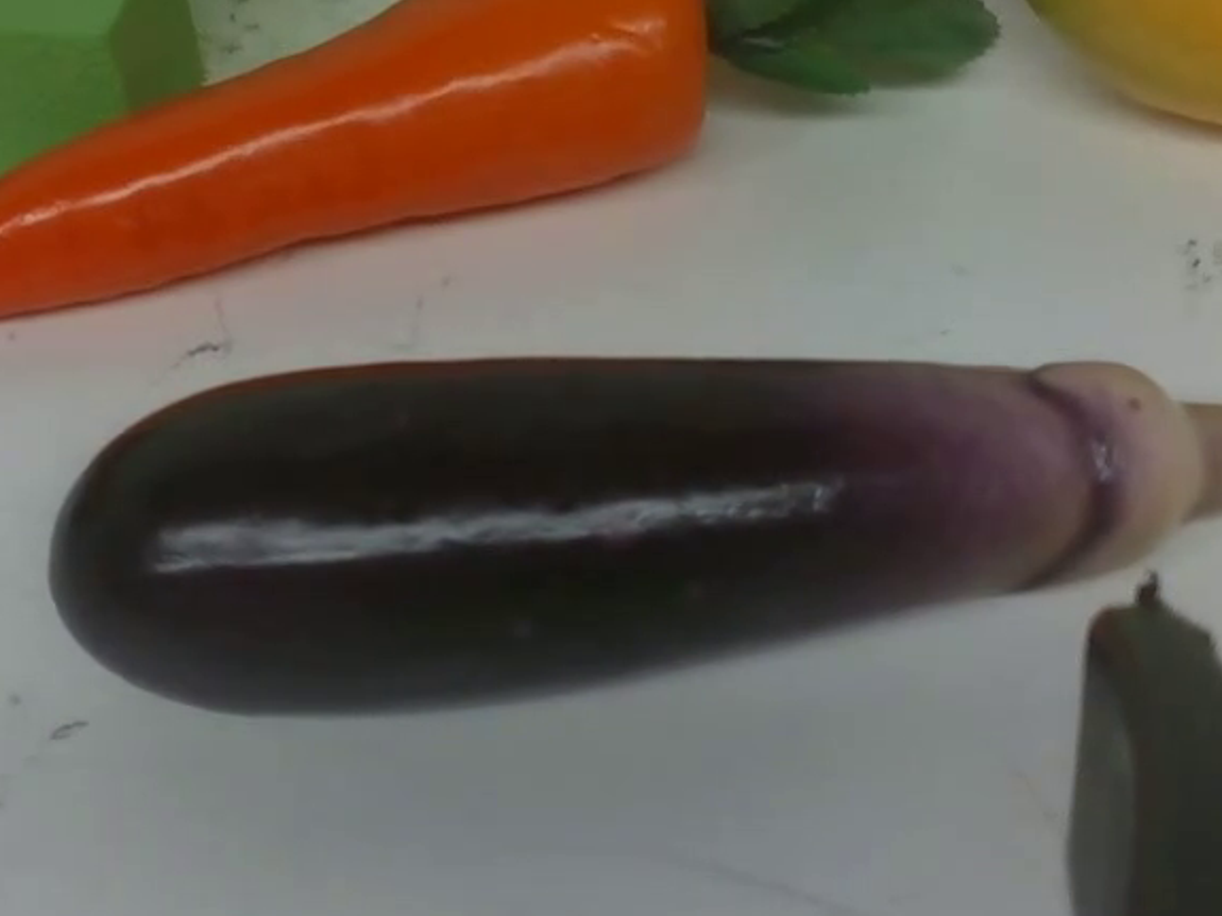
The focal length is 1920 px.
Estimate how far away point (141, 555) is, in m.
0.238
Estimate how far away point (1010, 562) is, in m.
0.253
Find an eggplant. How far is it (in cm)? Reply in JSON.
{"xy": [381, 536], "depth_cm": 23.5}
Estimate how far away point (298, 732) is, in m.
0.256
